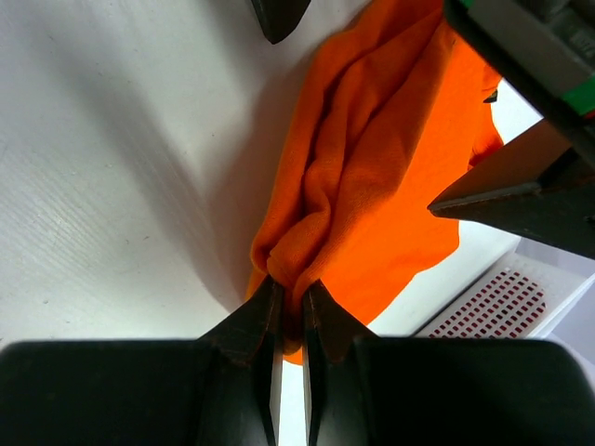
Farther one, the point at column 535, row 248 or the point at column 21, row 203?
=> point at column 535, row 248
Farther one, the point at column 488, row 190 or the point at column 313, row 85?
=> point at column 313, row 85
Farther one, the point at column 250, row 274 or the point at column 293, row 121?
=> point at column 250, row 274
